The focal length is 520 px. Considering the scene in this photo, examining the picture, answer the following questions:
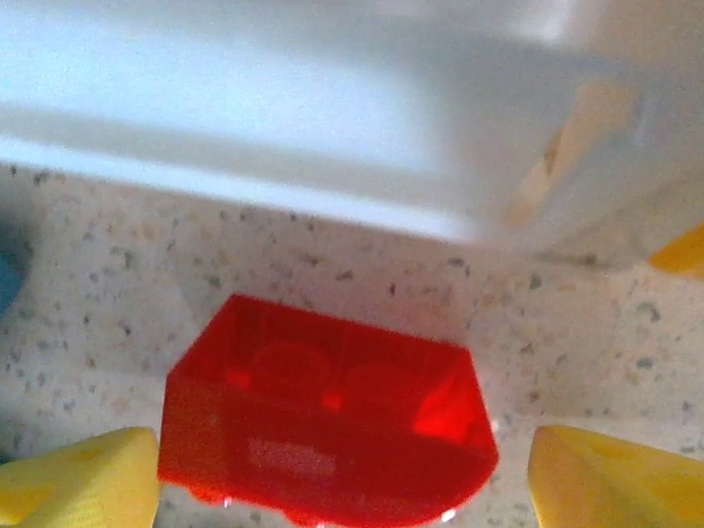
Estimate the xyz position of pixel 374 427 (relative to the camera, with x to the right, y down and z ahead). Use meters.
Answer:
(0.003, 0.022, 0.070)

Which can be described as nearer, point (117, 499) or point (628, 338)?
point (117, 499)

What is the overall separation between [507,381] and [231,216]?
62 mm

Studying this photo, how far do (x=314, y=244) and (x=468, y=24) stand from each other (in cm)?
4.5

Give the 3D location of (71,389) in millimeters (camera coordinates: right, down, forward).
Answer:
(-61, 28, 110)

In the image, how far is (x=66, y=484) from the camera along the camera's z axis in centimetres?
6.9

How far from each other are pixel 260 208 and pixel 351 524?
5.5cm

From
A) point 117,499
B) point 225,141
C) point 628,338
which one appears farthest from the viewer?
point 628,338

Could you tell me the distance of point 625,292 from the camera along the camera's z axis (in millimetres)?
94

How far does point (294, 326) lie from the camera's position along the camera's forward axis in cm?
9.6

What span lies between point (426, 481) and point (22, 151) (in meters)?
0.068

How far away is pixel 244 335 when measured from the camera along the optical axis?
0.094m

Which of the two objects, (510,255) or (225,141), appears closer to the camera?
(225,141)

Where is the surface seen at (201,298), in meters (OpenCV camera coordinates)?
(-0.030, 0.007, 0.101)

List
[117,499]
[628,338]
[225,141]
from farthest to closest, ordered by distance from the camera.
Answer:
[628,338], [117,499], [225,141]

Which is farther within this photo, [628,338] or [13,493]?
[628,338]

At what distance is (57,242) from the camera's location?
0.327 ft

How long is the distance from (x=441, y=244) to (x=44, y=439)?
0.100m

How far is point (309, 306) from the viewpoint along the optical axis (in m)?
0.100

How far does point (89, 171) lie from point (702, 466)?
0.092m

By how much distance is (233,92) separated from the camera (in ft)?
0.166

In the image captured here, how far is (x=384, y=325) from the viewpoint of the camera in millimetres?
100

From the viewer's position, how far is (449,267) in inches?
3.74
